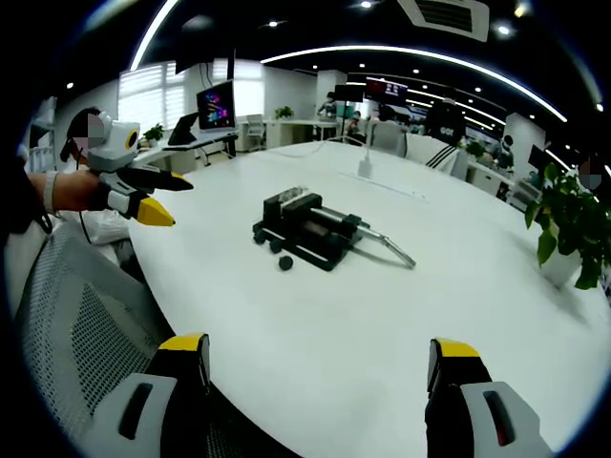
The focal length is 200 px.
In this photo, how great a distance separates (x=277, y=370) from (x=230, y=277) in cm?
13.1

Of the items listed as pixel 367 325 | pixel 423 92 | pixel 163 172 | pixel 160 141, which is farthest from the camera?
pixel 423 92

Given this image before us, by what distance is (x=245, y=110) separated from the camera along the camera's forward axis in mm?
3728

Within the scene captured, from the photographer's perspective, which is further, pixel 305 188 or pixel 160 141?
pixel 160 141

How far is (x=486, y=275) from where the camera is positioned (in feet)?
0.83

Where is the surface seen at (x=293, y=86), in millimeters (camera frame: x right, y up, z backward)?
(-551, 4171, -4243)

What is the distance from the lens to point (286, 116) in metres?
3.95

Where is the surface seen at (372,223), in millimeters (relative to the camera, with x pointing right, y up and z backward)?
(108, 33, -362)

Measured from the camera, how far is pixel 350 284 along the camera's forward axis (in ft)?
0.78

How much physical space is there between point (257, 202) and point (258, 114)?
4.19 metres

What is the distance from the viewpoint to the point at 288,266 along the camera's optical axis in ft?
0.82

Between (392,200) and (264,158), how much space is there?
20.43 inches

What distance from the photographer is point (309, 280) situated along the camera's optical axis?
24.1 centimetres

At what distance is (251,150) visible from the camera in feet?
13.28

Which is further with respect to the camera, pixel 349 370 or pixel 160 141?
pixel 160 141

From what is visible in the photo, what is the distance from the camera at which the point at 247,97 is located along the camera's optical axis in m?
3.59

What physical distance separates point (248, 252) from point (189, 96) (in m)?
4.60

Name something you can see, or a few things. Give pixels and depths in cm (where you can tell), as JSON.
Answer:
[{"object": "grey mesh chair", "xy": [77, 316]}, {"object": "monitor", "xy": [217, 106], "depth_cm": 69.7}]
